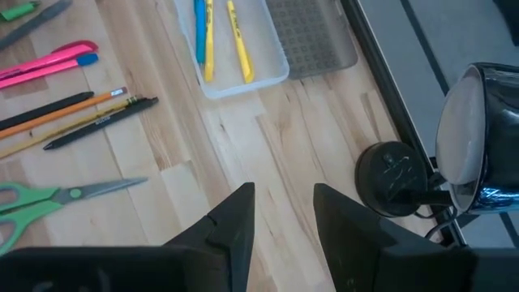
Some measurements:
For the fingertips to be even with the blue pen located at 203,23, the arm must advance 335 mm.
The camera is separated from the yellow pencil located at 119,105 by 349 mm.
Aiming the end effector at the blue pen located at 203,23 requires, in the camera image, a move up.
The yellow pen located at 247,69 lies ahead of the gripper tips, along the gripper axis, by 321 mm.
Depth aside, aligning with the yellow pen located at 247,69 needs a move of 31 mm to the left and 26 mm up.
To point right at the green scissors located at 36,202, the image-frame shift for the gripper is down.
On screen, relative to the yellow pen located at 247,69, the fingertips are lower.
